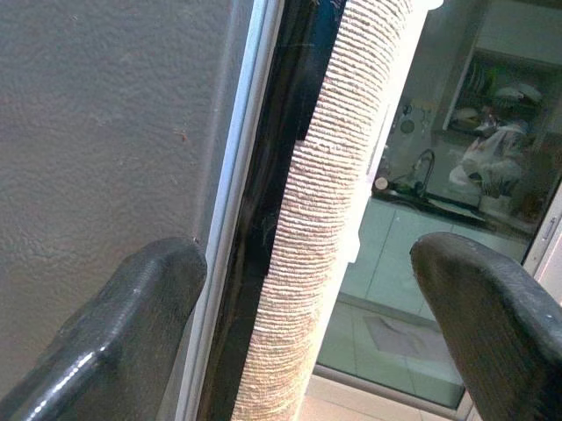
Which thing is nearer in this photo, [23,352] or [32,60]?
[32,60]

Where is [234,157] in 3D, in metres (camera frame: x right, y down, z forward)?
(-0.014, -0.015, 0.096)

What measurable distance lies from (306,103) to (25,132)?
0.086 meters

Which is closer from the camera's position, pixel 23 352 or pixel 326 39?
pixel 326 39

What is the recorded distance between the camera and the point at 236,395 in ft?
0.405

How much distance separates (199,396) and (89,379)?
76mm

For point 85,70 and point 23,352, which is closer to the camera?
point 85,70

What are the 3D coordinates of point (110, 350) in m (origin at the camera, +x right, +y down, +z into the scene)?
(-0.028, 0.022, 0.058)

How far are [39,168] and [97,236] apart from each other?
2.7cm

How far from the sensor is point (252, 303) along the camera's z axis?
0.115m

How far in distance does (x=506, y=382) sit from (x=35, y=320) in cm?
14.3

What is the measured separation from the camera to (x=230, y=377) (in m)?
0.120

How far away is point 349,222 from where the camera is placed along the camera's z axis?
0.111 meters

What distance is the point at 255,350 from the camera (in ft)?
0.386

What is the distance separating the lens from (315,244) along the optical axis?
4.27 inches

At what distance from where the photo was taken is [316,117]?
0.308 feet

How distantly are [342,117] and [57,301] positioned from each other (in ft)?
0.370

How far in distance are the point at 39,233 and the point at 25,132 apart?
0.109 ft

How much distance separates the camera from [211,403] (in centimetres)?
12.3

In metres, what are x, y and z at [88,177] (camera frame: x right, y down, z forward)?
(-0.061, -0.011, 0.109)

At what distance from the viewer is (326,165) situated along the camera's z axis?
98 mm
